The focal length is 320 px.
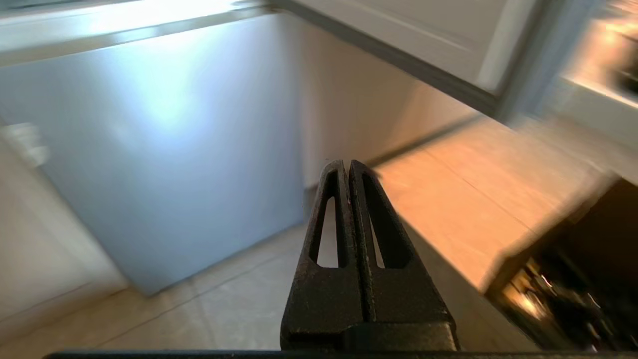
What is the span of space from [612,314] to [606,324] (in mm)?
40

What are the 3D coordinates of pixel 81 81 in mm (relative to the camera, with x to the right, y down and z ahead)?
(-440, -180, 600)

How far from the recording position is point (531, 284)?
1047 mm

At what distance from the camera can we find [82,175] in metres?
0.70

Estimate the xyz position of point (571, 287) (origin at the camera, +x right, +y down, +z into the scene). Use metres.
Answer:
(0.774, 0.334, 0.985)

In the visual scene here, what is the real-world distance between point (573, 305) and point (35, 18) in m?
1.48

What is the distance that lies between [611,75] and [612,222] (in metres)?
0.78

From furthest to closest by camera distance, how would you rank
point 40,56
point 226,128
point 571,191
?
point 571,191 > point 226,128 > point 40,56

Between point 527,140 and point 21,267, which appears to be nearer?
point 21,267

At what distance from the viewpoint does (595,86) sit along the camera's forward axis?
1.230ft

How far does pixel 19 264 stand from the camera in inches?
32.87

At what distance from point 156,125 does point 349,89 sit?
1.998 feet

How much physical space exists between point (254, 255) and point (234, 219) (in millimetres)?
199

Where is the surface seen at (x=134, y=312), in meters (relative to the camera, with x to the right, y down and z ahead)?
(-0.587, 0.425, 1.026)

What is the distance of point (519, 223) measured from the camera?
126.0cm

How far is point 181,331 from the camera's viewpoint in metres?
0.98

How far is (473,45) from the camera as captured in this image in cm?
38.5

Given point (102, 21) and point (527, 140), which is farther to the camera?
point (527, 140)

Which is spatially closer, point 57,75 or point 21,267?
point 57,75

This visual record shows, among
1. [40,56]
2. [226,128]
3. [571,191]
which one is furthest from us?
[571,191]

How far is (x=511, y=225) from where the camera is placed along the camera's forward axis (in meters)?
1.25

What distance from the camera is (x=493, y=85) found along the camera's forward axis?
1.262 feet

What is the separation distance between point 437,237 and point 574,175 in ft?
2.52
